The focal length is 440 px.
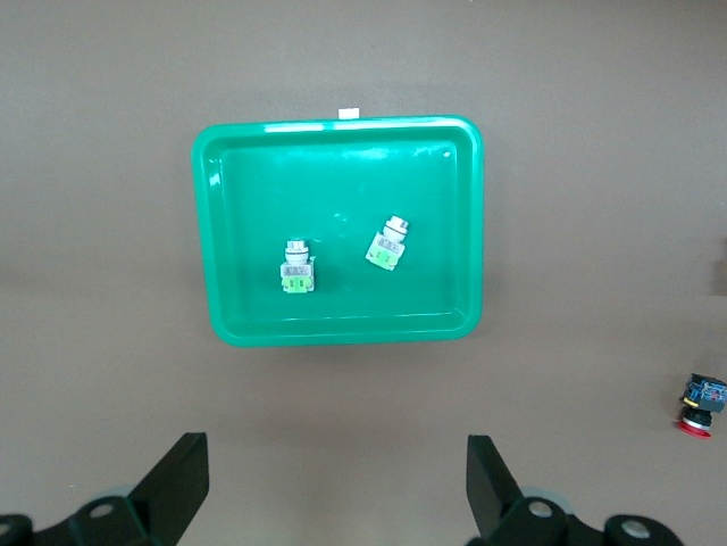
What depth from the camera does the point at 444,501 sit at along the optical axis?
0.628 meters

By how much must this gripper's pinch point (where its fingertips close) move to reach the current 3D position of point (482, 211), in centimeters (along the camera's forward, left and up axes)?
(34.5, -14.3, 14.0)

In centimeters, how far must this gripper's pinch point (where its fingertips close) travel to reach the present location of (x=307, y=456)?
49.1

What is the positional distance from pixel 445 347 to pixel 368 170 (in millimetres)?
248

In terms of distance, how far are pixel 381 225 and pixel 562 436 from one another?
38.6 cm

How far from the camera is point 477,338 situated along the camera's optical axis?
22.64 inches

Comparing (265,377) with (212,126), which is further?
(265,377)

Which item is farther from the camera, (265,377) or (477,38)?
(265,377)

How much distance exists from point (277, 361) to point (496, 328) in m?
0.291

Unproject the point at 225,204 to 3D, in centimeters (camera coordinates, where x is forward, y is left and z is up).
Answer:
(53.5, 17.2, 9.0)

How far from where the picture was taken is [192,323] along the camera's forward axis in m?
0.571

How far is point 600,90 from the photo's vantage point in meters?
0.509

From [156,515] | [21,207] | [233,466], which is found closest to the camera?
[156,515]

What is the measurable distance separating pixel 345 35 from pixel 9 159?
42.8 centimetres

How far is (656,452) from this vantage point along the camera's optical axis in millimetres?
612

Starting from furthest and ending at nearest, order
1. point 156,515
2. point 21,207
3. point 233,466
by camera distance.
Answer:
point 233,466 → point 21,207 → point 156,515

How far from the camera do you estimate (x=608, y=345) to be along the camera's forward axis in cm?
57.7

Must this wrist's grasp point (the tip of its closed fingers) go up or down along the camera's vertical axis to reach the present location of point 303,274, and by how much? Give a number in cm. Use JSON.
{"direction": "up", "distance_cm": 6.6}

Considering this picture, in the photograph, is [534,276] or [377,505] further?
[377,505]

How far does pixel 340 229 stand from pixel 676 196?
0.415 metres

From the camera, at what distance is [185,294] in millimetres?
562

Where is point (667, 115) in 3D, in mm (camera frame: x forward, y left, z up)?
(515, -354, 192)

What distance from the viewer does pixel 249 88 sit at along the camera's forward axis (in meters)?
0.508

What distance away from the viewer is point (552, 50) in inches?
19.66

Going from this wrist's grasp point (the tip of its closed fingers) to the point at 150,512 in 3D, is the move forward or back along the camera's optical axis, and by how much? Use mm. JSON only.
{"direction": "back", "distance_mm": 52}

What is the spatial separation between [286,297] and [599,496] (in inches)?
20.76

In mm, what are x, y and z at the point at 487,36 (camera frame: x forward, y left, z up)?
(496, -137, 273)
